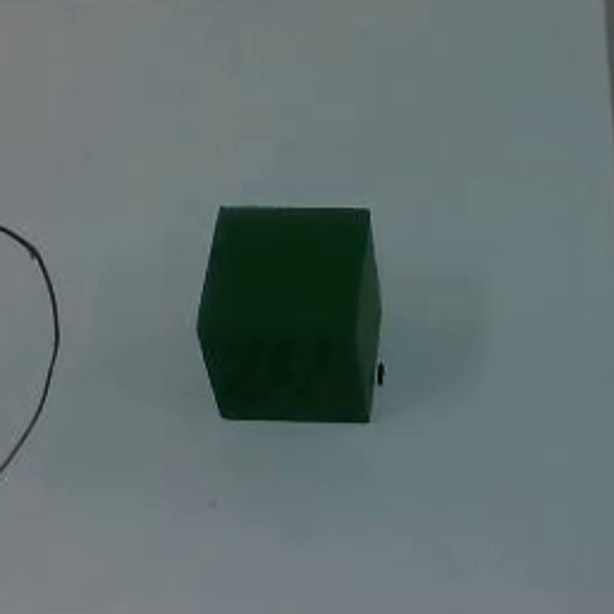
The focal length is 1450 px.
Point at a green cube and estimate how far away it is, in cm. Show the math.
Location: (290, 316)
Endpoints: (289, 209), (289, 421)
Size in pixels = 421 - 209 = 212 px
Real size ≈ 6.8 cm
Distance from the camera = focal length × real size / size in pixels = 1450 × 6.8 / 212 = 46.5 cm
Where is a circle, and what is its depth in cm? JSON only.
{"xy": [51, 321], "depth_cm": 50.4}
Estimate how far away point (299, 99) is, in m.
0.569
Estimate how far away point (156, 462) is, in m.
0.462
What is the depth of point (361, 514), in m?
0.444
